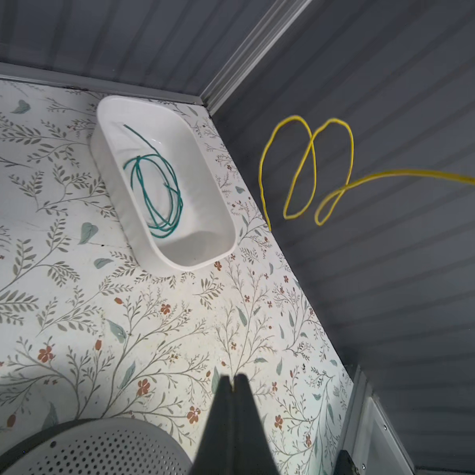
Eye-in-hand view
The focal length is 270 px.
Prompt: If only the dark perforated disc can be moved, which way, right or left, should it go in the camera image to line up with the gripper?
Response: Right

Prompt: If the dark perforated disc were pushed to the right in the image, would it end up nearer the photo's centre?
Response: Yes

